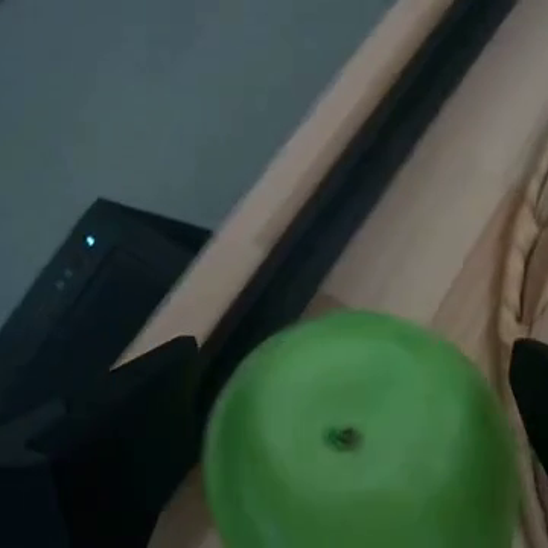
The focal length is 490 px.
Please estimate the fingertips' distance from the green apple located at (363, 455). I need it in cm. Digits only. 3.1
